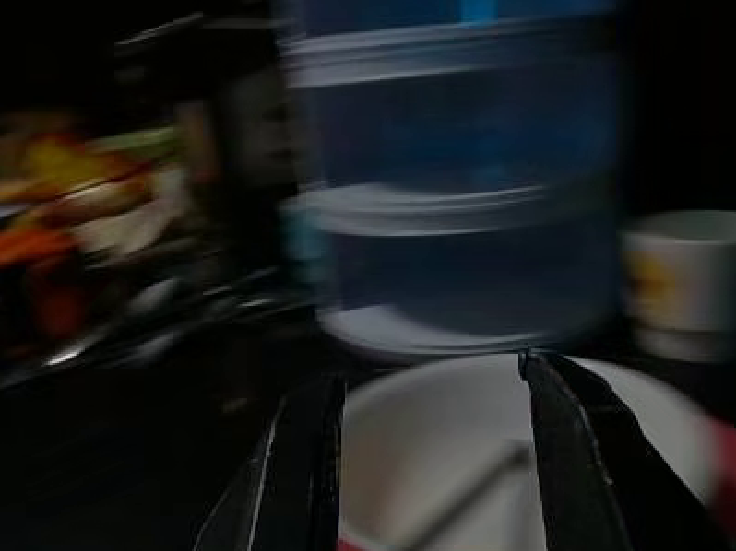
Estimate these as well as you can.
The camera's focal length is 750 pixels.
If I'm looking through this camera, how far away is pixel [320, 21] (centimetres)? 53.7
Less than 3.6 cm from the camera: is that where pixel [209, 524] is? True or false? False
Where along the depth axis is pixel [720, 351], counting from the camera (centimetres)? 45.8
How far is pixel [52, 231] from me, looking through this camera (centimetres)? 67.6
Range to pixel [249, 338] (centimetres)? 60.7
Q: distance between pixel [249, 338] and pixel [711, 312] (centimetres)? 34.4
